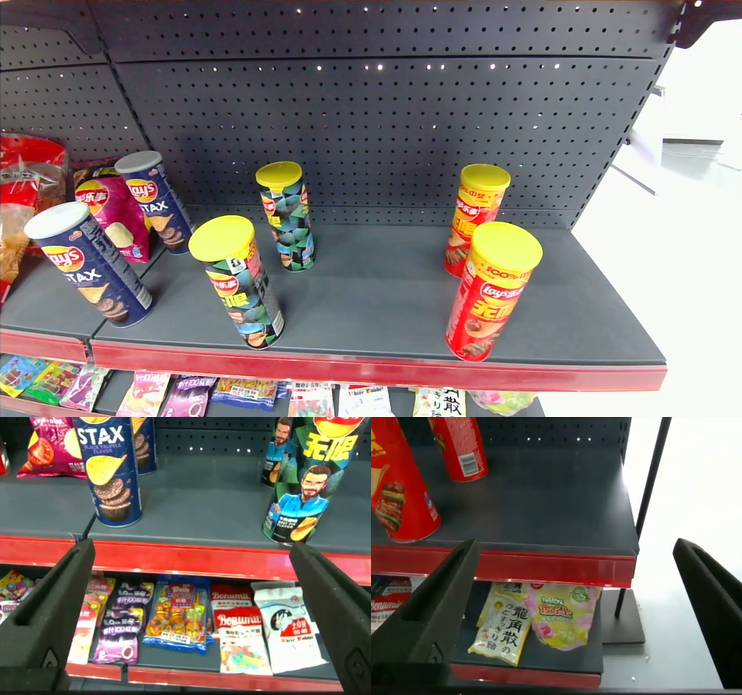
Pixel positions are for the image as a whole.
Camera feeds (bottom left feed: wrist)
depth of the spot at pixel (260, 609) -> 69.0 centimeters
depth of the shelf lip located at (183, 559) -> 33.0 centimeters
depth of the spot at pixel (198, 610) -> 69.2 centimeters
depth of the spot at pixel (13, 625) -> 7.4 centimeters
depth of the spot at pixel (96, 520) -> 35.9 centimeters
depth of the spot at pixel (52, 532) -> 33.8 centimeters
